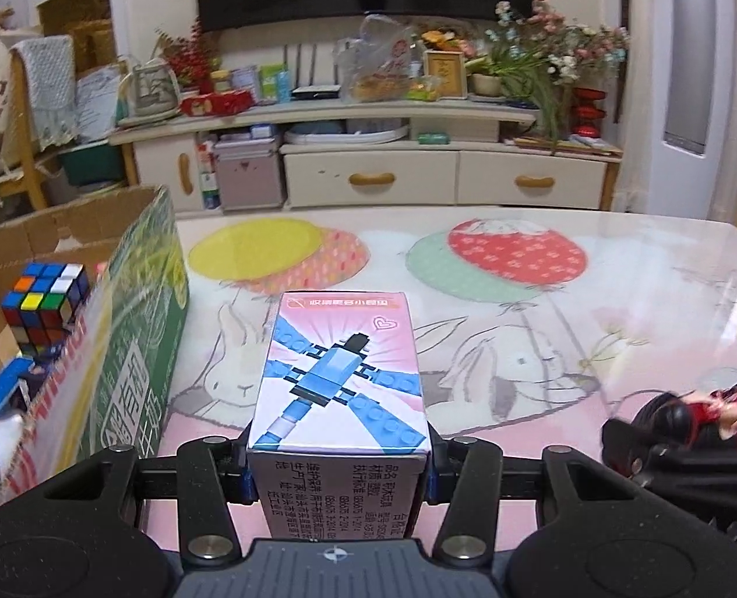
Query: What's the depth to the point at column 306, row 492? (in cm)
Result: 11.2 cm.
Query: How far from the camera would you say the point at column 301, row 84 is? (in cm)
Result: 136.3 cm.
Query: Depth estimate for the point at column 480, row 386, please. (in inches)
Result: 11.0 in.
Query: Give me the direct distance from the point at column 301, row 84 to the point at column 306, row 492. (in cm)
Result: 149.4 cm.
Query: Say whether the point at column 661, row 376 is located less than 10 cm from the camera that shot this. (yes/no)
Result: No.
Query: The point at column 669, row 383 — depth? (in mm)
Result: 269 mm.
